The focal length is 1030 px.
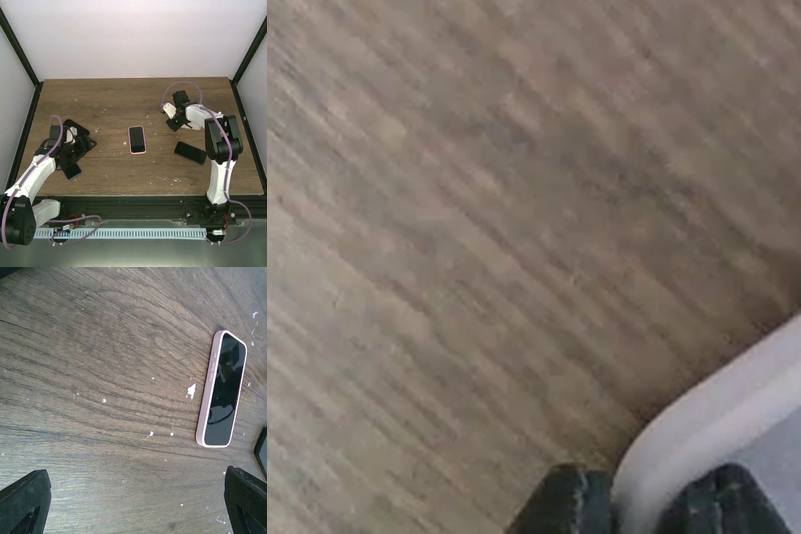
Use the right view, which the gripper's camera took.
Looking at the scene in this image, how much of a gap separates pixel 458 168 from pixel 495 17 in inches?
0.57

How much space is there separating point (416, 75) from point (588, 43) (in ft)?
0.053

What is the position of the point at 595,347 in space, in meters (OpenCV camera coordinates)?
(0.006, 0.008, 0.101)

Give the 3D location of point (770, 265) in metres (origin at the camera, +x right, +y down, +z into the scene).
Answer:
(0.023, 0.000, 0.100)

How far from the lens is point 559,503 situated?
3.29 inches

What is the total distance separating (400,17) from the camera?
9.3 centimetres

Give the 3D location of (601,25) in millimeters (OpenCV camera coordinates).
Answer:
(6, -22, 94)

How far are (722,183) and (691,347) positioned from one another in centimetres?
1.6

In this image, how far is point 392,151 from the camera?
96 millimetres

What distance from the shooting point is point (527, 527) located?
80mm

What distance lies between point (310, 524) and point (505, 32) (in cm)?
5.1

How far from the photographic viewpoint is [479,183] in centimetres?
9.7

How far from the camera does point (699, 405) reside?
0.100 metres

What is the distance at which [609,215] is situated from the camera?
3.86 inches

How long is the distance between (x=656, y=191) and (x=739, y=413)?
0.88 inches

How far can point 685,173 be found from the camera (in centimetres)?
9.7

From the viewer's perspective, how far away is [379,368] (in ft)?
0.331
